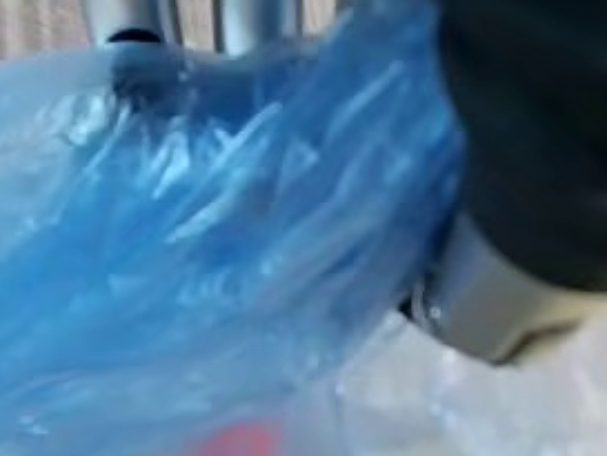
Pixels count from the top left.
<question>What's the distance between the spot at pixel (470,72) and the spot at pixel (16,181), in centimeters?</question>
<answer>Approx. 9.5 centimeters</answer>
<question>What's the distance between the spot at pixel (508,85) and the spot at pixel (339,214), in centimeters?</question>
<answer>Approx. 5.5 centimeters</answer>
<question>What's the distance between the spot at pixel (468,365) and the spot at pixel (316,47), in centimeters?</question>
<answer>Approx. 7.1 centimeters</answer>
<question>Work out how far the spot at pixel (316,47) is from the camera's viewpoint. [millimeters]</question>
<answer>Approx. 118 millimeters</answer>
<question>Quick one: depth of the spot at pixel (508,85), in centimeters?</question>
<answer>Approx. 6.1 centimeters</answer>
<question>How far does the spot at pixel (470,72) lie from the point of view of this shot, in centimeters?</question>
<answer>Approx. 6.6 centimeters</answer>
